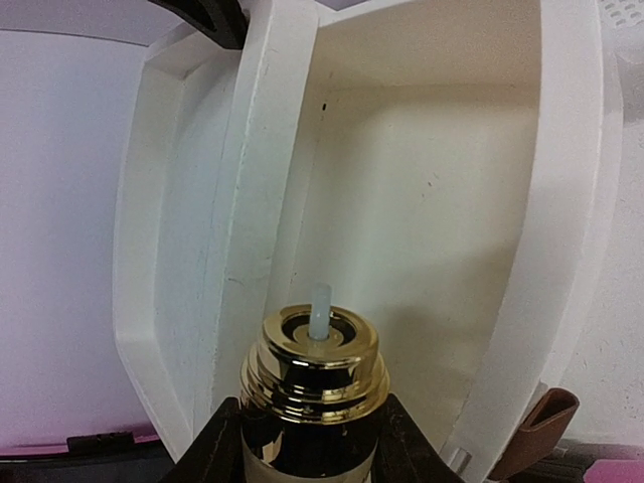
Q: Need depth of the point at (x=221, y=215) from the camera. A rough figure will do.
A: 12 cm, roughly.
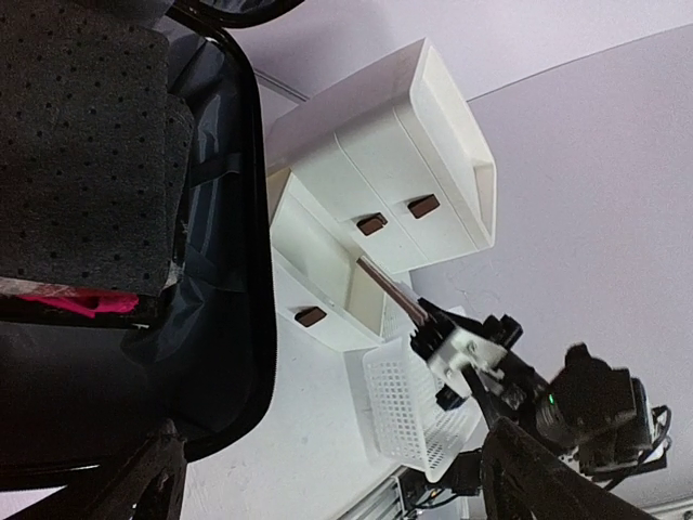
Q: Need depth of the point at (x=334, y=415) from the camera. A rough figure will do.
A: 51 cm, roughly.
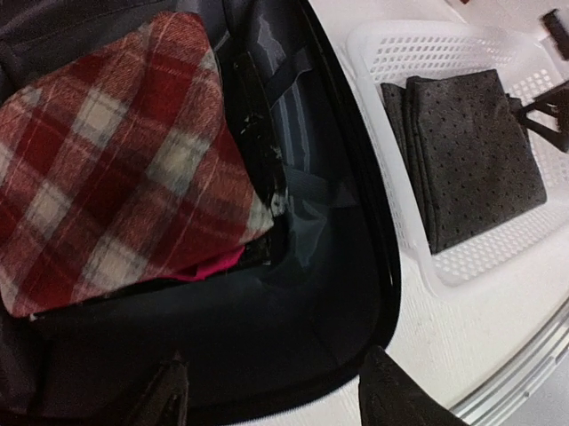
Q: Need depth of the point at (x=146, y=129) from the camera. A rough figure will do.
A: 22 cm, roughly.
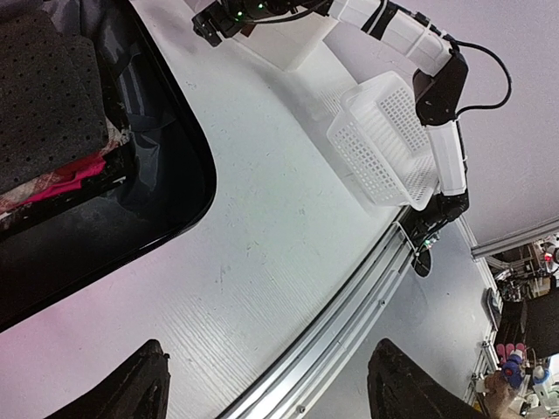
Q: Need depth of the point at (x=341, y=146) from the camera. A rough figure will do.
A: 57 cm, roughly.
